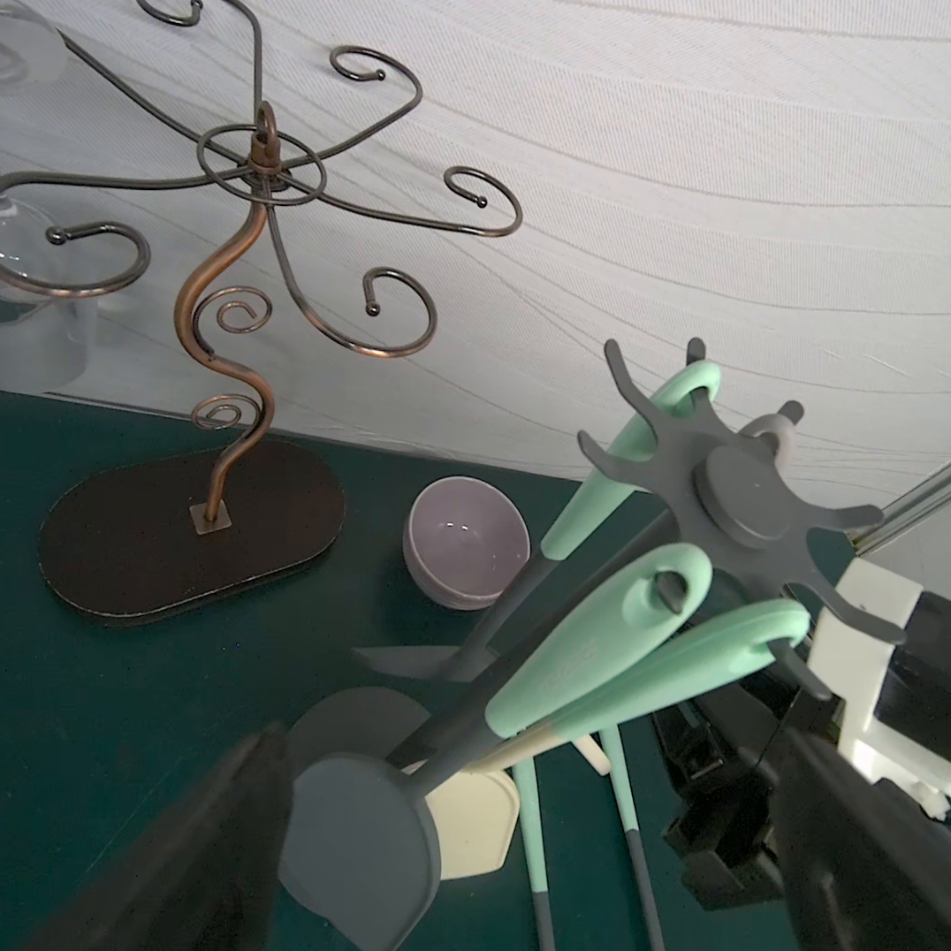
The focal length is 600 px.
### Quick one: lateral offset from the jaws to the mint-green handle at (621, 621)? No need to be exact.
It's 0.03 m to the right.

### how far till the fingertips are even with the mint-green handle at (621, 621)
No need to be exact.
0.07 m or so.

